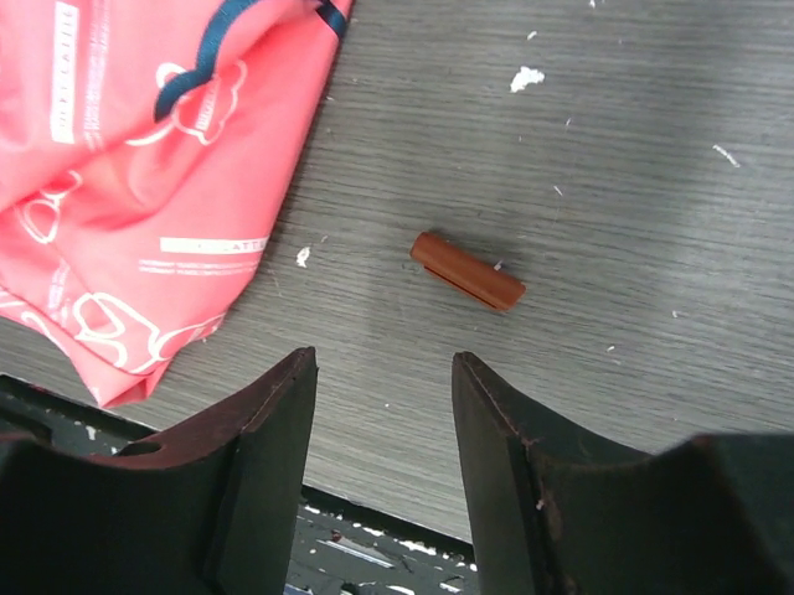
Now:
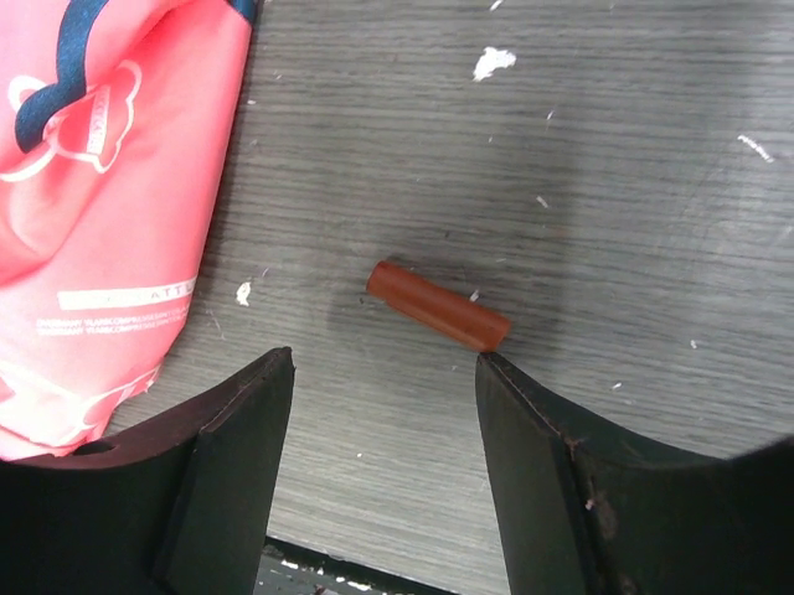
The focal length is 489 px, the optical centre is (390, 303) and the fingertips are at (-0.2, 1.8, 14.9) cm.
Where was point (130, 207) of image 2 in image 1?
[226, 174]
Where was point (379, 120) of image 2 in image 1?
[432, 119]
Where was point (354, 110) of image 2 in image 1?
[412, 110]
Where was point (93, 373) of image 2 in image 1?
[175, 310]
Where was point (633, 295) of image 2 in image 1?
[626, 270]
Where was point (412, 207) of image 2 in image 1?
[452, 190]
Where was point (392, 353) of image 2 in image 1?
[424, 313]
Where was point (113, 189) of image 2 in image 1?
[214, 158]
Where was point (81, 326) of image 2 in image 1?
[173, 267]
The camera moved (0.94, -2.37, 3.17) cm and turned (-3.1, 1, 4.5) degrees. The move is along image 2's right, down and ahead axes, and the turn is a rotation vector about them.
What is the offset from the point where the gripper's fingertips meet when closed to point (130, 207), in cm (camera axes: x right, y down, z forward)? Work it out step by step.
Same point in image 1: (226, 174)
Lens distortion: small
Without the rotation = (226, 174) rotated by (3.1, -1, -4.5) degrees = (203, 158)
Parallax in x = 203 − 130 = 73 px
Pixels from centre = 203 − 390 = -187 px
Depth = (focal length × move right − pixels from centre × move ahead) ÷ parallax = (489 × 0.94 − (-187) × 3.17) ÷ 73 = (459.66 − (-592.79)) ÷ 73 = 1052.45 ÷ 73 = 14.4 cm
Right of the camera = (x − centre x) × depth ÷ focal length = (130 − 390) × 14.4 ÷ 489 = -7.7 cm
Down from the camera = (y − centre y) × depth ÷ focal length = (207 − 303) × 14.4 ÷ 489 = -2.8 cm
Offset = (right, down, depth) − fingertips = (-7.7, -2.8, 14.4) − (-0.2, 1.8, 14.9) = (-7.5, -4.6, -0.5) cm
Would closing now pinch that exact spot? no
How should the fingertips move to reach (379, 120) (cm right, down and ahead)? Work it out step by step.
Same point in image 1: (432, 119)
Lens distortion: small
Without the rotation = (432, 119) rotated by (3.1, -1, -4.5) degrees = (408, 86)
Parallax in y = 86 − 120 = -34 px
Pixels from centre = 86 − 303 = -217 px
Depth = (focal length × move down − pixels from centre × move ahead) ÷ parallax = (489 × (-2.37) − (-217) × 3.17) ÷ (-34) = (-1158.93 − (-687.89)) ÷ (-34) = -471.04 ÷ (-34) = 13.9 cm
Right of the camera = (x − centre x) × depth ÷ focal length = (379 − 390) × 13.9 ÷ 489 = -0.3 cm
Down from the camera = (y − centre y) × depth ÷ focal length = (120 − 303) × 13.9 ÷ 489 = -5.2 cm
Offset = (right, down, depth) − fingertips = (-0.3, -5.2, 13.9) − (-0.2, 1.8, 14.9) = (-0.1, -7.0, -1.0) cm
Would closing now pinch that exact spot? no
